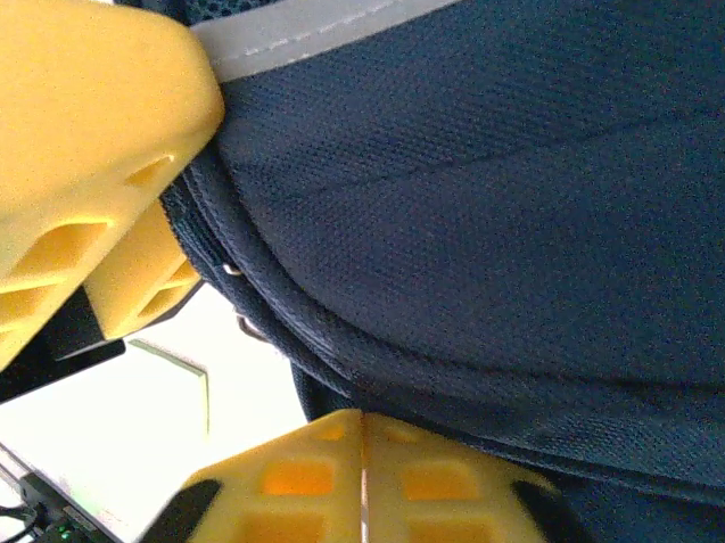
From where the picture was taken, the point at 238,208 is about 3.2 in away.
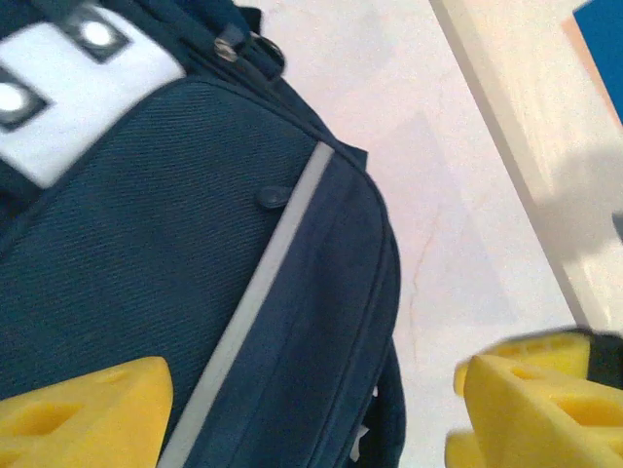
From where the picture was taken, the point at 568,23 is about 19.2 in away.
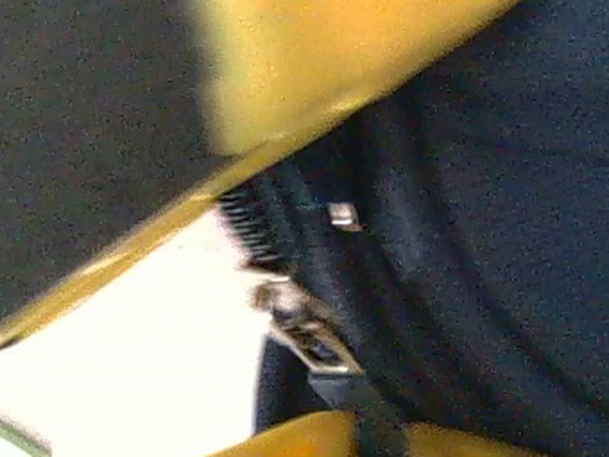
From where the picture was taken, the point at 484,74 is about 3.2 in away.
